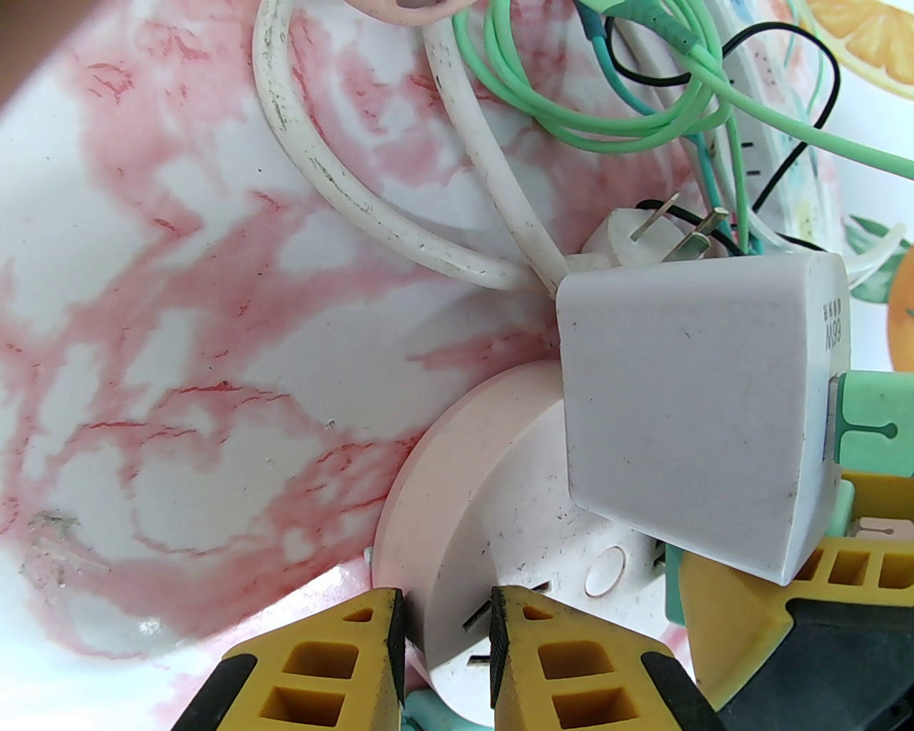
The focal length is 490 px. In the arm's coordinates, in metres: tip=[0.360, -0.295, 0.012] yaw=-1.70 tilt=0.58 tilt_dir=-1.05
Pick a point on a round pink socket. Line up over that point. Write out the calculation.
Round pink socket: pixel (485, 499)
Where the gripper would land: (417, 589)
Offset right in the picture ≈ 0.012 m
Offset up in the picture ≈ 0.021 m
Picture right, in the arm's axes = (cos(yaw), sin(yaw)) = (cos(-1.70), sin(-1.70)) = (-0.129, -0.992)
Picture up, in the arm's axes = (-sin(yaw), cos(yaw)) = (0.992, -0.129)
Move = offset right × picture right + offset up × picture up = 0.012 × (-0.129, -0.992) + 0.021 × (0.992, -0.129) = (0.019, -0.015) m
Goal = tip + move = (0.360, -0.295) + (0.019, -0.015) = (0.379, -0.310) m
Length of the move = √(0.019² + (-0.015)²) = 0.024 m
Lined up before moving (within 0.02 m)? 0.024 ≥ 0.02, so no
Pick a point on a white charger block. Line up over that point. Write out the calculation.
White charger block: pixel (685, 413)
Where the gripper would land: (417, 589)
Offset right in the picture ≈ 0.027 m
Offset up in the picture ≈ 0.042 m
Picture right, in the arm's axes = (cos(yaw), sin(yaw)) = (cos(-1.70), sin(-1.70)) = (-0.129, -0.992)
Picture up, in the arm's axes = (-sin(yaw), cos(yaw)) = (0.992, -0.129)
Move = offset right × picture right + offset up × picture up = 0.027 × (-0.129, -0.992) + 0.042 × (0.992, -0.129) = (0.038, -0.032) m
Goal = tip + move = (0.360, -0.295) + (0.038, -0.032) = (0.398, -0.327) m
Length of the move = √(0.038² + (-0.032)²) = 0.050 m
Lined up before moving (within 0.02 m)? 0.050 ≥ 0.02, so no
